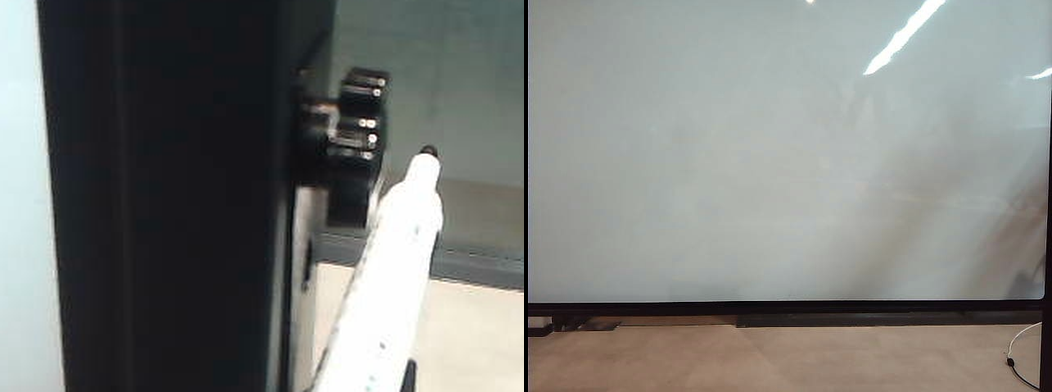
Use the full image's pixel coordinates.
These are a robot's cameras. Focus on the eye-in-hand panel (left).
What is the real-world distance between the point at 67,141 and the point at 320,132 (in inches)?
1.34

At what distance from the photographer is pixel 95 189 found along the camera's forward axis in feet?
0.328

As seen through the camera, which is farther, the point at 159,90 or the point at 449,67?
the point at 449,67

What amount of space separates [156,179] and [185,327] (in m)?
0.022

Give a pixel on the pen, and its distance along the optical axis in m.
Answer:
[362, 381], 0.122 m

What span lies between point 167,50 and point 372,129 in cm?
2.9

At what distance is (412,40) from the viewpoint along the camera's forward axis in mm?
1640

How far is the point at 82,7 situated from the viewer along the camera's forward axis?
0.299 feet

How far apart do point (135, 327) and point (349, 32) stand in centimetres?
162.1

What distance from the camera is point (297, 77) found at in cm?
9.1

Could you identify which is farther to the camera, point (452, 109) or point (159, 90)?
point (452, 109)

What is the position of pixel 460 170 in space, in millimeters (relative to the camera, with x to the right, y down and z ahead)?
(486, -63, 1749)

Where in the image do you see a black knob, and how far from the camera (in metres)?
(346,135), 0.096 metres

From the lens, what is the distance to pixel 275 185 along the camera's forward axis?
9.2cm

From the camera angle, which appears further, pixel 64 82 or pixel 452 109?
pixel 452 109

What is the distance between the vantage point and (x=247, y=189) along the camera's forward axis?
0.302 ft

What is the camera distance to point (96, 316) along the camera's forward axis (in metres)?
0.108

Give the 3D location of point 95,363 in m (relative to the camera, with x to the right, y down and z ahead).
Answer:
(-0.025, 0.025, 0.112)

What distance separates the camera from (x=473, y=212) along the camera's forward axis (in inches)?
70.61
